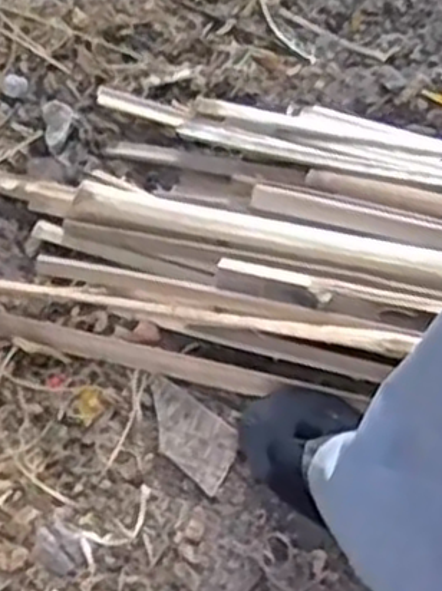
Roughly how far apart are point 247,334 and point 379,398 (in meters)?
0.183

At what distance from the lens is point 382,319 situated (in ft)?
2.914

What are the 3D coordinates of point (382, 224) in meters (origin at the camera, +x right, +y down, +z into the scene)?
(0.157, -0.069, 0.909)

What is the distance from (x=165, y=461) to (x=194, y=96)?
15.98 inches

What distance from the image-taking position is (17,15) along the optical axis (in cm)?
109.4

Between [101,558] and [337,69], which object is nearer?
[101,558]

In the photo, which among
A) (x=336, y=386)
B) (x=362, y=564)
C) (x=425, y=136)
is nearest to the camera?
(x=362, y=564)

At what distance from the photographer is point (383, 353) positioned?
0.857m

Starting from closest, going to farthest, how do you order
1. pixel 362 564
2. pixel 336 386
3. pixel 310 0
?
pixel 362 564
pixel 336 386
pixel 310 0

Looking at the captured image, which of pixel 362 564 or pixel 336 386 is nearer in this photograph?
pixel 362 564

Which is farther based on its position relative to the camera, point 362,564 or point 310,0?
point 310,0

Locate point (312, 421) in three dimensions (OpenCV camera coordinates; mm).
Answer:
(80, 109, 842)

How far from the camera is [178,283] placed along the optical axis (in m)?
0.928

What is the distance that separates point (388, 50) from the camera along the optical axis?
3.527 feet

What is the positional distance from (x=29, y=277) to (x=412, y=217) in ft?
1.256

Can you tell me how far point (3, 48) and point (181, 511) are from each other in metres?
0.576

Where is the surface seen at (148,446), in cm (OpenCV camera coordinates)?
(-6.4, 13.4, 87.3)

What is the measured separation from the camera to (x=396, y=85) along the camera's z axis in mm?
1039

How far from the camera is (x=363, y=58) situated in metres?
1.079

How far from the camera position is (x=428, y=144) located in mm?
981

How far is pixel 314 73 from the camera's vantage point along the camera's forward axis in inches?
42.18

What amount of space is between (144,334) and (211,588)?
0.241 metres

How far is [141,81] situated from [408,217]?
0.351m
